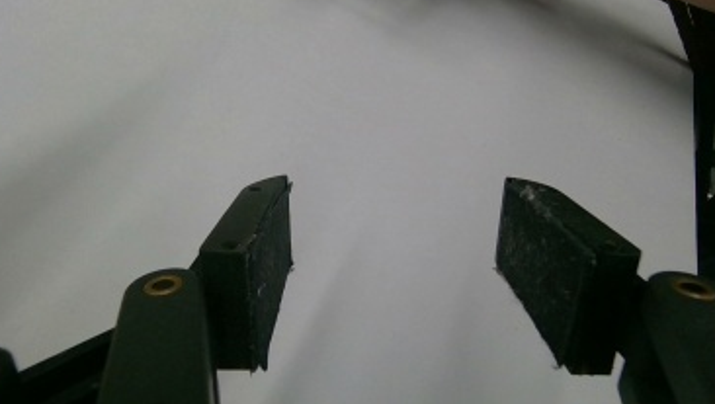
**The spot at (573, 324) or the spot at (135, 242), which one's closer?**
From the camera's viewpoint, the closer of the spot at (135, 242) and the spot at (573, 324) is the spot at (573, 324).

**What distance is there between the spot at (245, 51) and the spot at (657, 336)?**
The segment joining the spot at (245, 51) and the spot at (657, 336) has a length of 9.4 inches.

**Depth check: is the spot at (657, 336) in front of the spot at (690, 241) from the camera's point of view?**
Yes.

**The spot at (245, 51) — depth?**
Along the camera's viewing axis, the spot at (245, 51) is 9.6 inches out.

**How far into the scene is the spot at (145, 262), counting from the camera?**
The distance between the lens and the spot at (145, 262) is 6.8 inches.

**Give the depth of the spot at (338, 338) relative to the camera.**
The distance between the lens and the spot at (338, 338) is 7.0 inches.

